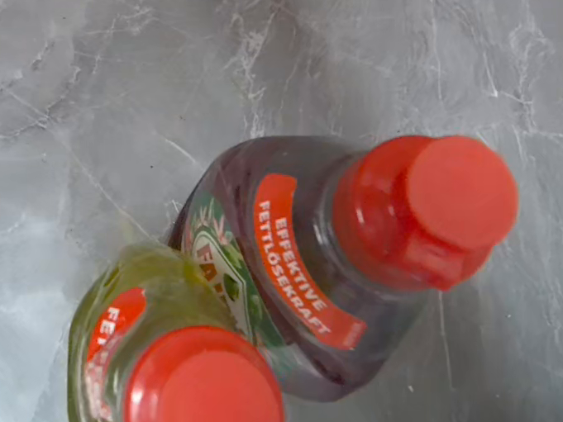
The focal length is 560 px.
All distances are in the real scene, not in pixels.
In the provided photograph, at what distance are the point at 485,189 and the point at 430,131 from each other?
10.33 inches

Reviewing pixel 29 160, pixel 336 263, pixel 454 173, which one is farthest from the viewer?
pixel 29 160

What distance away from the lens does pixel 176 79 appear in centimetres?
32.6

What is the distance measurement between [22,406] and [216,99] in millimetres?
192

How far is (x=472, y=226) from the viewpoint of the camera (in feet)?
0.38

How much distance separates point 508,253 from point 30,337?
27.3 centimetres

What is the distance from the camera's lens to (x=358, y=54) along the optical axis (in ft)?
1.21

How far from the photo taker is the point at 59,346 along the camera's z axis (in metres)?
0.27

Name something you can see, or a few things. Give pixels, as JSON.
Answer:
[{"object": "yellow-green dish soap bottle", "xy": [146, 404]}]

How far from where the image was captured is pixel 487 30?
40.5 cm

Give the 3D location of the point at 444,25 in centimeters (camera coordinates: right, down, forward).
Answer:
(9.7, -11.2, 39.5)

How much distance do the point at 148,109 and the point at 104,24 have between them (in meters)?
0.06

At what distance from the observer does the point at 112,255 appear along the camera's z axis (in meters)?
0.29

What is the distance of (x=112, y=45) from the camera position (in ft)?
1.04

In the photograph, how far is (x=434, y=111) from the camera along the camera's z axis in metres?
0.38

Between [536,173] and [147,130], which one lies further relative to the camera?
[536,173]

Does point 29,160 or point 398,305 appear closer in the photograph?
point 398,305

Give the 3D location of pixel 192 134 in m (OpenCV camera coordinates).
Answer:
(-0.053, -0.042, 0.322)
